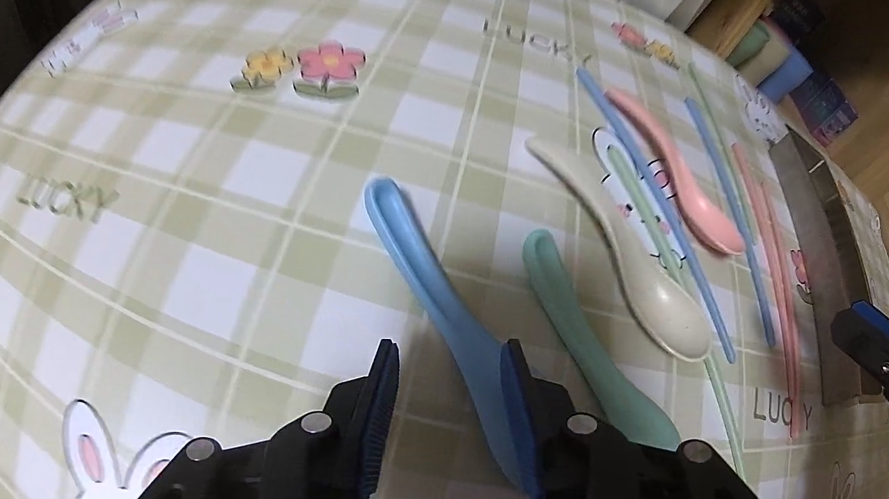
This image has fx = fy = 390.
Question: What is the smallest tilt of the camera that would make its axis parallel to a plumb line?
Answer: about 29°

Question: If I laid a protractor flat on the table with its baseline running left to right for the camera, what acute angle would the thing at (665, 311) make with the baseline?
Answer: about 59°

